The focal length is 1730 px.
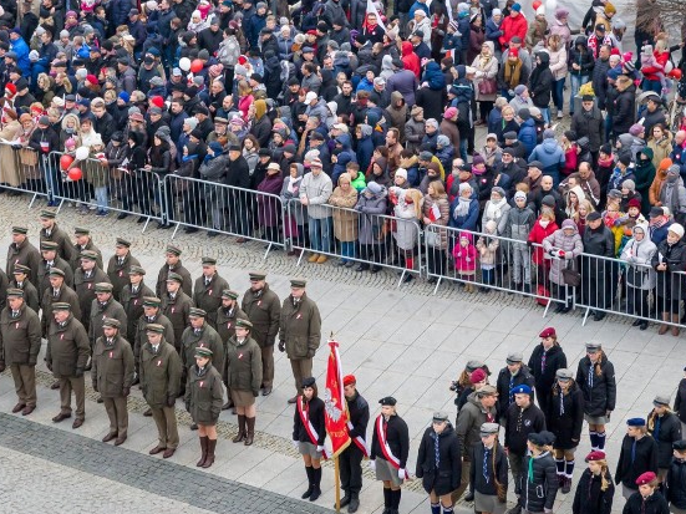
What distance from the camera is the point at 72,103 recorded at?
25129 mm

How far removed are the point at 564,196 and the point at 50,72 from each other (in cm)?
1014

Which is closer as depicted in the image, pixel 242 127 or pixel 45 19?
pixel 242 127

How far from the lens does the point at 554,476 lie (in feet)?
52.4

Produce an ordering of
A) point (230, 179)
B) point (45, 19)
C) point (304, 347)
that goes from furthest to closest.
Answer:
point (45, 19) > point (230, 179) > point (304, 347)

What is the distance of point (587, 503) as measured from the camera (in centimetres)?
1570

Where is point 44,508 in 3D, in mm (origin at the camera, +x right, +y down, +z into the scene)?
(-3017, 2539, 17533)

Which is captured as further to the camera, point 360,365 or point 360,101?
point 360,101

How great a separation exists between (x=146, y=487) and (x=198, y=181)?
659 cm

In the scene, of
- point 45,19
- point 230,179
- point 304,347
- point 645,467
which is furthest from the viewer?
point 45,19

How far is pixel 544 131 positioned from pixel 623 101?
1.78m

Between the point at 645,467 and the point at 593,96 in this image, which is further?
the point at 593,96

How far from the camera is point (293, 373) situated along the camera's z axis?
1997 centimetres

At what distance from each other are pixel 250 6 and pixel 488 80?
525cm

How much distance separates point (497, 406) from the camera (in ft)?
57.0

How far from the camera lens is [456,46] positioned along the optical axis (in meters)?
27.9

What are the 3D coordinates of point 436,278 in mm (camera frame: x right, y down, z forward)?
(1199, 272, 22292)

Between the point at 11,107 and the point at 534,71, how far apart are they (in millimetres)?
7888

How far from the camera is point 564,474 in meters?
17.5

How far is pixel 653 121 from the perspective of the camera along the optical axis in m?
23.4

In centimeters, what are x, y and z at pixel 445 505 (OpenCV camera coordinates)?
(98, 240, 1672)

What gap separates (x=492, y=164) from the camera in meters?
22.3

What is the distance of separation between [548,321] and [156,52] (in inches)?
403
